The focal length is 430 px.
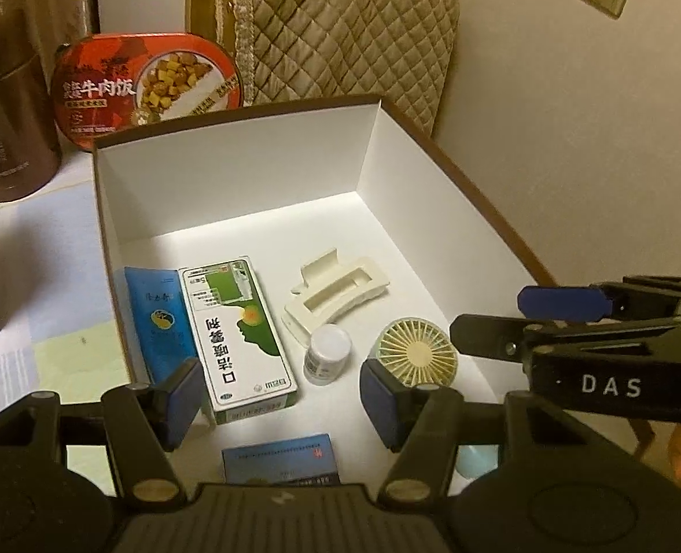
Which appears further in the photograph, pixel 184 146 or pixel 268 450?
pixel 184 146

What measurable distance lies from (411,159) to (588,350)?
25.5 cm

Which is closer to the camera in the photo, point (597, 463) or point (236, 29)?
point (597, 463)

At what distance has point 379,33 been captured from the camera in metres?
0.562

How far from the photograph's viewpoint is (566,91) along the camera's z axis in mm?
597

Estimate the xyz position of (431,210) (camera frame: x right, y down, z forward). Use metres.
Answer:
(0.075, -0.053, 0.346)

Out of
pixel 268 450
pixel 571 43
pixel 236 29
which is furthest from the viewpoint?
pixel 571 43

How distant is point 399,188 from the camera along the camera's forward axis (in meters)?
0.376

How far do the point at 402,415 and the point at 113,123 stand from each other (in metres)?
0.425

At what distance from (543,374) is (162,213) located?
0.310m

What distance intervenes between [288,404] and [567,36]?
672 millimetres

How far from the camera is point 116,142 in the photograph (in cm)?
26.3

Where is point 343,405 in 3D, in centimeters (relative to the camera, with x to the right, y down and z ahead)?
(0.3, 9.2, 30.0)

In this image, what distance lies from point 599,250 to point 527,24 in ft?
1.320

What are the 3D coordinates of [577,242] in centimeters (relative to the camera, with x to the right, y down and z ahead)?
(43.0, -5.7, 69.4)

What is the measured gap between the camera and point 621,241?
2.039 feet

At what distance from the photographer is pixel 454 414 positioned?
91 millimetres

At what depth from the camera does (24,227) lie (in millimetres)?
328

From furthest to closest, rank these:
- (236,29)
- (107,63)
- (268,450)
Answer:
(236,29), (107,63), (268,450)

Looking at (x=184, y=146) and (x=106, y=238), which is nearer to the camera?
(x=106, y=238)

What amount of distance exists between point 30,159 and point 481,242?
1.371ft

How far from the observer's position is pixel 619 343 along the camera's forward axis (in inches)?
4.70

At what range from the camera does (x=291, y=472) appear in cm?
22.6
